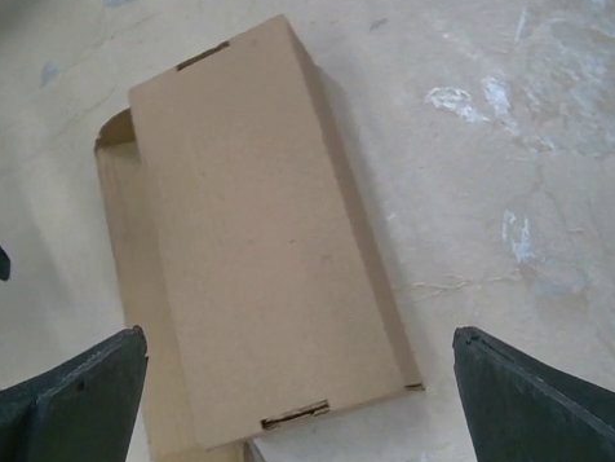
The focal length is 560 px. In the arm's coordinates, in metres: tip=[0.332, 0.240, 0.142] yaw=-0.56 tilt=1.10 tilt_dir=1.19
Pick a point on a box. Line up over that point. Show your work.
Box: pixel (268, 289)
Going straight down, the gripper lands at: (368, 340)
Error right in the image ≈ -0.043 m
Error up in the image ≈ 0.022 m
Image right, in the arm's axes = (cos(yaw), sin(yaw)) = (cos(-0.56), sin(-0.56)) = (0.847, -0.531)
Image up, in the arm's axes = (-sin(yaw), cos(yaw)) = (0.531, 0.847)
Move = error right * image right + error up * image up = -0.043 * (0.847, -0.531) + 0.022 * (0.531, 0.847) = (-0.025, 0.041) m
Goal = tip + move = (0.332, 0.240) + (-0.025, 0.041) = (0.307, 0.281) m
Distance to move = sqrt((-0.025)^2 + 0.041^2) = 0.048 m
Lined up before moving (within 0.02 m)? 0.048 >= 0.02, so no
